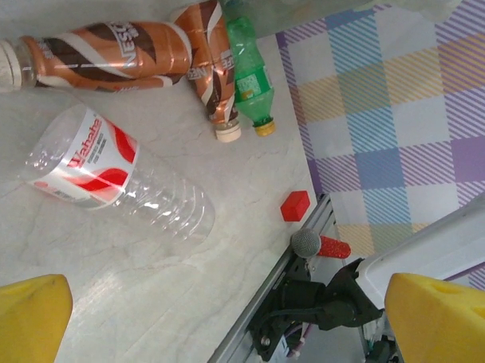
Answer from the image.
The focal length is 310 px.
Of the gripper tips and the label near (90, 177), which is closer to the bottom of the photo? The gripper tips
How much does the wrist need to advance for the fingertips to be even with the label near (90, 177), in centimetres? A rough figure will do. 12 centimetres
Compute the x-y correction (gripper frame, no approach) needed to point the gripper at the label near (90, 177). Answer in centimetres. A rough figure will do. Left by 9 centimetres / down by 2 centimetres
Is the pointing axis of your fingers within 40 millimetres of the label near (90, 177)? Nope
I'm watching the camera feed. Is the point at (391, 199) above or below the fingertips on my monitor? Above
